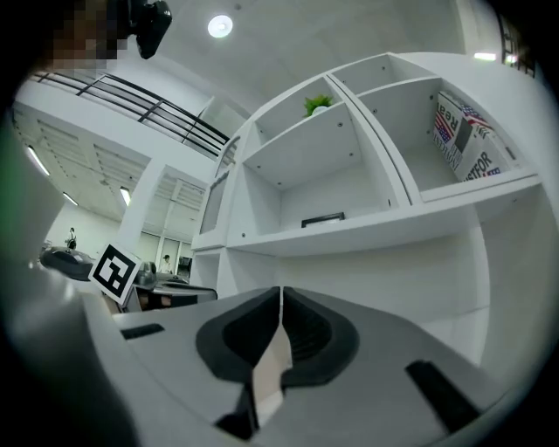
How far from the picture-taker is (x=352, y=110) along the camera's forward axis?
0.22 m

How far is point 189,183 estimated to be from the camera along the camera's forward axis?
5.822 feet

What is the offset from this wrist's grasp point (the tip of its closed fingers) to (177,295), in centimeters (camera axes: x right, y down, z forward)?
(-13.9, 4.9, 3.7)

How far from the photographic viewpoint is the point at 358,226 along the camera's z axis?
16.3 cm

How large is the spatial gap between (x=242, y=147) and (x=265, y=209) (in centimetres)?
28.0

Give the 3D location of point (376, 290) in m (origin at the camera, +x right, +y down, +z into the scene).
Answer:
(0.286, 0.202, 0.322)

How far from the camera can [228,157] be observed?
0.59 meters

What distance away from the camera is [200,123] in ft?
6.69

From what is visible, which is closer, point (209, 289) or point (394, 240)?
point (209, 289)

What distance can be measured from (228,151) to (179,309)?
0.78 metres

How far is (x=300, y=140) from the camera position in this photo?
0.37 m

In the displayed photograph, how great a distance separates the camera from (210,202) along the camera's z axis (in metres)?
0.53

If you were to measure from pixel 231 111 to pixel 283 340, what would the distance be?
446.2 cm

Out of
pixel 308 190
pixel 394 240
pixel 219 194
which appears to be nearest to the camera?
pixel 394 240

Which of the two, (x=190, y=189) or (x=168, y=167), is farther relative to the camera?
(x=190, y=189)

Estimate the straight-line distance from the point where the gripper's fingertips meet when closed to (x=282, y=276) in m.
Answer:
0.45

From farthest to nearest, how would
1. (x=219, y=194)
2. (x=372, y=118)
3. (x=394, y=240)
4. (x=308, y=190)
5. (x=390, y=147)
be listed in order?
1. (x=308, y=190)
2. (x=219, y=194)
3. (x=394, y=240)
4. (x=372, y=118)
5. (x=390, y=147)

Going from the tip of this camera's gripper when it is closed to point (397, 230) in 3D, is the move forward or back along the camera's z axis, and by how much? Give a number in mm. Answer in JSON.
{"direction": "forward", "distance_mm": 68}

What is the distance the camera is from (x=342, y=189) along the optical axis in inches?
17.55

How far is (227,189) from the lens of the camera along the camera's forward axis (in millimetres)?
432

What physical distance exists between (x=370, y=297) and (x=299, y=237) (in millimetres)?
335

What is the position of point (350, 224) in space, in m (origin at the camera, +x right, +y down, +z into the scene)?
(0.095, 0.002, 0.171)

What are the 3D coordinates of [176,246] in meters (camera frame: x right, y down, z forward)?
(-5.042, 1.121, 5.311)

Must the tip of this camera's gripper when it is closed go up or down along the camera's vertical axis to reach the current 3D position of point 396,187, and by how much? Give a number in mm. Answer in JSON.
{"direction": "up", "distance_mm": 102}

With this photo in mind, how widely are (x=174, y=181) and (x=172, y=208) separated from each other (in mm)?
1278

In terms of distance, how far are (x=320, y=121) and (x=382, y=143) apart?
20.9 cm

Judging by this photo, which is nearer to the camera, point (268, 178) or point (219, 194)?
point (219, 194)
